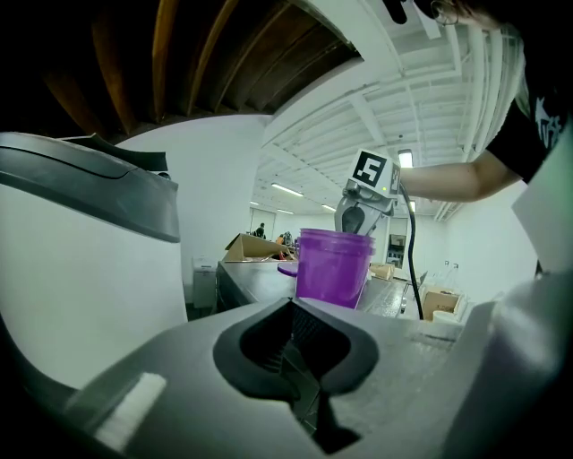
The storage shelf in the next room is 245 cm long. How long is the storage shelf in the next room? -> 245 cm
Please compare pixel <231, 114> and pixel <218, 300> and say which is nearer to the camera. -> pixel <218, 300>
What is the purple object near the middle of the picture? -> It is a plastic bucket.
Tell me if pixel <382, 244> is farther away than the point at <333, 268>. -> Yep
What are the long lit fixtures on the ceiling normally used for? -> Lighting the room
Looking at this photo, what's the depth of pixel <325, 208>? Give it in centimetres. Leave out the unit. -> 530.5
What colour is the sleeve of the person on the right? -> The sleeve is black.
